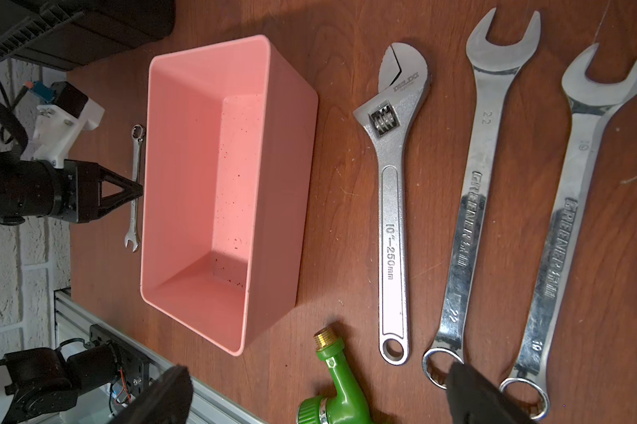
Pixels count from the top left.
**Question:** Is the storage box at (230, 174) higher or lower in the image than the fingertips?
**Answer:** higher

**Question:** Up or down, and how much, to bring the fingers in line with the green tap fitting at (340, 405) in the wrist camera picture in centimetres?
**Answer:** 15.5 down

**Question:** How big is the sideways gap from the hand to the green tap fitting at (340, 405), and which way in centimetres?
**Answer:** 1.3 to the right

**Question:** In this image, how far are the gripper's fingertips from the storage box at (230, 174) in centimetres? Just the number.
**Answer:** 28.1

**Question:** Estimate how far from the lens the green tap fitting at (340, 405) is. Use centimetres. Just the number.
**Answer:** 24.6

